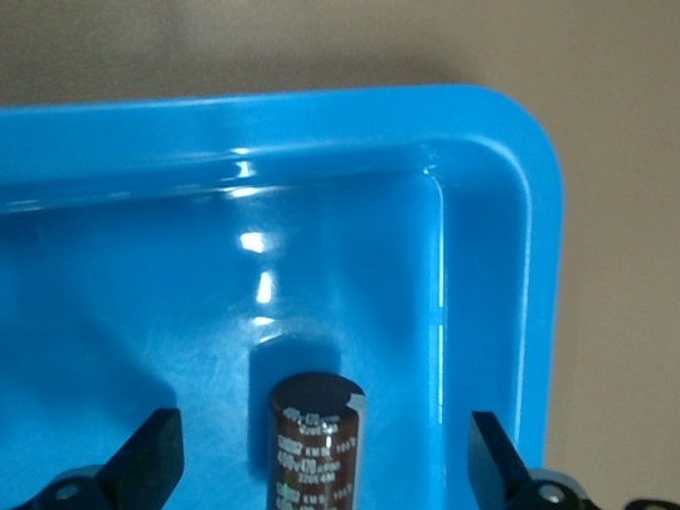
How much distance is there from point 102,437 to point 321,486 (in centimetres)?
6.7

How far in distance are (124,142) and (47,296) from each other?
0.056 metres

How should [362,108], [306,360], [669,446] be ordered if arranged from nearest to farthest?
1. [362,108]
2. [306,360]
3. [669,446]

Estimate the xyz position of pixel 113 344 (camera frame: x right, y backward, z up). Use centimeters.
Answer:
(-6.4, -14.0, -2.5)

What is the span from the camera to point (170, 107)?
10.2cm

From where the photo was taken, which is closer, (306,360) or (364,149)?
(364,149)

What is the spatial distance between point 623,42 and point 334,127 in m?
0.128

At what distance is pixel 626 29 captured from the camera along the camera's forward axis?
0.561ft

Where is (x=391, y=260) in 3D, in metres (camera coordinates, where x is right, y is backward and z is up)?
(0.017, -0.162, -0.002)

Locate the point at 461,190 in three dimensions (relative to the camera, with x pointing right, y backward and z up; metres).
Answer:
(0.038, -0.153, 0.020)

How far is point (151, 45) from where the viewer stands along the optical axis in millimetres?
126

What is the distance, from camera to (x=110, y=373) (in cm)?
14.2

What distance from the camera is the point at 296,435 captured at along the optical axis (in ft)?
0.449

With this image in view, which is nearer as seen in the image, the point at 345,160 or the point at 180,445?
the point at 345,160

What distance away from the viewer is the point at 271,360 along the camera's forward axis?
0.157 m

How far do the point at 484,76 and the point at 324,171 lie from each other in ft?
0.211

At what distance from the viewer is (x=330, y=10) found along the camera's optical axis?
13.7cm

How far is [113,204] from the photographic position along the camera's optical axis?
0.130 m

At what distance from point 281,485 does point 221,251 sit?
71 mm

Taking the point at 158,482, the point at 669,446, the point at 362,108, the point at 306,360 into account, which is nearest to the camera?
the point at 362,108

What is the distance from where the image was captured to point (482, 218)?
0.498 feet

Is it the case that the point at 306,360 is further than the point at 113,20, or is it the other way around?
the point at 306,360
